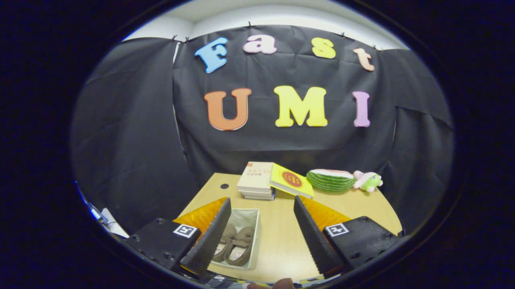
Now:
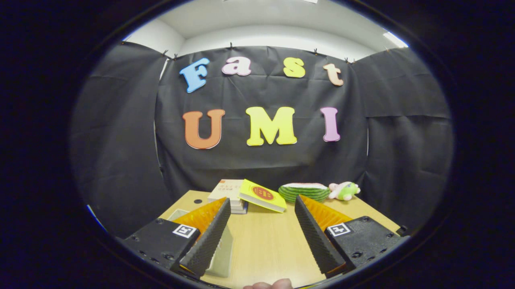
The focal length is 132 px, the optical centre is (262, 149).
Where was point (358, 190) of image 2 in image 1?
[381, 183]
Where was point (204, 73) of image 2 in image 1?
[223, 52]
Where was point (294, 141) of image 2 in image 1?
[325, 123]
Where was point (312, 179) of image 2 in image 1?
[340, 163]
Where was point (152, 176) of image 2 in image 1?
[176, 160]
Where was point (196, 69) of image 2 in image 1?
[214, 48]
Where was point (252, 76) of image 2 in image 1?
[278, 54]
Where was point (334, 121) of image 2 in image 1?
[365, 106]
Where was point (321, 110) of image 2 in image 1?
[353, 93]
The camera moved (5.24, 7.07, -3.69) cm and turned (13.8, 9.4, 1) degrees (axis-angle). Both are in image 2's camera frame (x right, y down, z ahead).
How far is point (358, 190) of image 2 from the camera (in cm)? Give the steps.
Match in image 1: (381, 183)
Lens distortion: too large to triangulate
Estimated depth ≈ 59.8 cm
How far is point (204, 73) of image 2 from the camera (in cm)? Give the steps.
Match in image 1: (223, 52)
Lens distortion: too large to triangulate
Estimated depth ≈ 84.2 cm
